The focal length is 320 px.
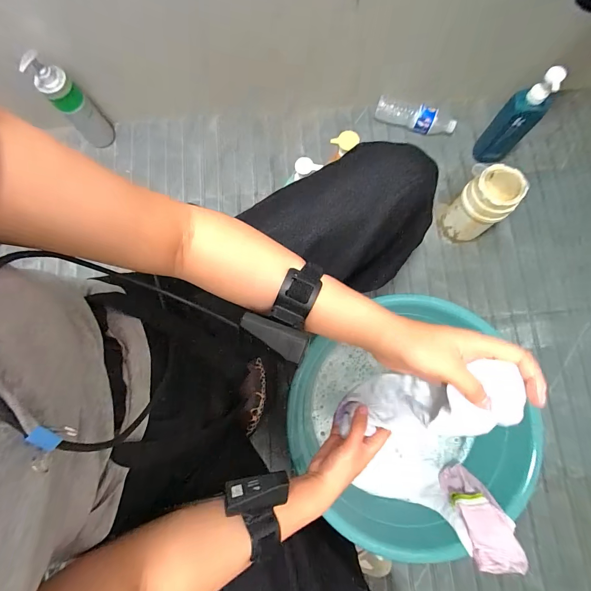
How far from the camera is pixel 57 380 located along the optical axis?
0.202 metres

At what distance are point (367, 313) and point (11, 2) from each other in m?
0.855

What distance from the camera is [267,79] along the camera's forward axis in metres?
0.723

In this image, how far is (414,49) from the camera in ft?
2.087

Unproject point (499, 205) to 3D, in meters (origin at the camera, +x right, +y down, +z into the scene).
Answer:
(0.433, -0.192, 0.679)

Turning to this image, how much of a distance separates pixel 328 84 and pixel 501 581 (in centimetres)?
120.3

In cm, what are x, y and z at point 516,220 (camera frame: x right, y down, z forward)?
(60.3, -20.4, 87.0)

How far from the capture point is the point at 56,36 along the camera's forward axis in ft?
2.120

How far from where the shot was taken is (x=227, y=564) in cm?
32.2

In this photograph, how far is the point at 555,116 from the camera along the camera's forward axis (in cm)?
84.6

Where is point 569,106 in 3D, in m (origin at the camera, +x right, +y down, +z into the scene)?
(0.777, -0.536, 0.907)

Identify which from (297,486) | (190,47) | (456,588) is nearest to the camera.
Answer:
(297,486)

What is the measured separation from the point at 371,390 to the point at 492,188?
533mm

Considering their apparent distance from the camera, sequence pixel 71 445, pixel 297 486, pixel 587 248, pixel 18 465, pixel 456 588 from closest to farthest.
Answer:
pixel 18 465
pixel 71 445
pixel 297 486
pixel 456 588
pixel 587 248

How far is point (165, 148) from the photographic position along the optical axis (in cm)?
91.2

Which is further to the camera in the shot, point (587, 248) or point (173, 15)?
point (587, 248)

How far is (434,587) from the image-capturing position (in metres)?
0.705

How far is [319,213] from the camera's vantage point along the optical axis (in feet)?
1.325

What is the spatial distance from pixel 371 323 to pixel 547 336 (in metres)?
0.800

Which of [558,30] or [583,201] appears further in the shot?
[583,201]

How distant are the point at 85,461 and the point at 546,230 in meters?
1.084

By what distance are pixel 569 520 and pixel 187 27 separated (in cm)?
132.8

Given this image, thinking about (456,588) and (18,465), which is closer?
(18,465)
